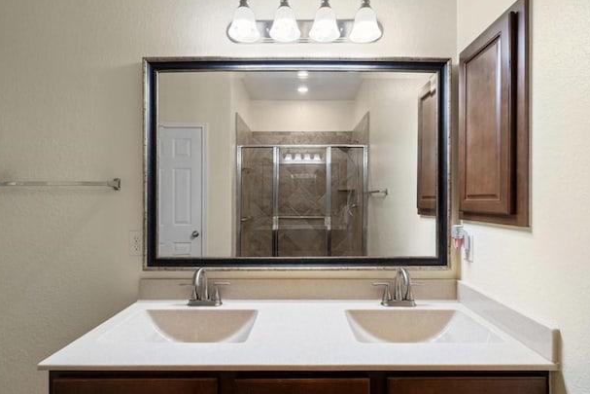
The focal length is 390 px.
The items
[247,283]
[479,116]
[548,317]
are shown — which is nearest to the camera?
[548,317]

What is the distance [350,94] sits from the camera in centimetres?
161

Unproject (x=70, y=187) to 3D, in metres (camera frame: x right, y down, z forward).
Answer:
(-0.94, -0.04, 1.63)

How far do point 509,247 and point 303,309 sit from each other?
0.75m

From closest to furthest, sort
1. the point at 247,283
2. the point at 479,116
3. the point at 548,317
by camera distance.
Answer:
1. the point at 548,317
2. the point at 479,116
3. the point at 247,283

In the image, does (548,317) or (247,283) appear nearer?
(548,317)

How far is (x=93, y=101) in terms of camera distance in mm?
1630

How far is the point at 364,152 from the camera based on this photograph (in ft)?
5.24

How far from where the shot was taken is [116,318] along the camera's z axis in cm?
139

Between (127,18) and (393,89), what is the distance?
3.80 feet

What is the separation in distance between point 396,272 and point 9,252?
5.32 feet

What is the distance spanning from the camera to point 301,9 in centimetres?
164

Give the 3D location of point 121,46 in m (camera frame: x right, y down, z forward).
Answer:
(-0.73, -0.63, 1.64)

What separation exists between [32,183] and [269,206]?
98 cm

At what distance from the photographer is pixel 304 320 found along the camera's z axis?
1335 mm

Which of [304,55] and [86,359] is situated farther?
[304,55]

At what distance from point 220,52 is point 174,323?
1112mm

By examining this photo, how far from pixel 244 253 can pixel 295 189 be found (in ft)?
1.13

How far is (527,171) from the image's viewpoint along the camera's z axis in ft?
3.63

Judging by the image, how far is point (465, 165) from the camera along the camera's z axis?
1.48 m

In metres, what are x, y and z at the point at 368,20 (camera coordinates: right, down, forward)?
(0.30, -0.72, 1.57)

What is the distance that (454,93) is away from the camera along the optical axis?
5.27 ft

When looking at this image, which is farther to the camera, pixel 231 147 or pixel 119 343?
pixel 231 147
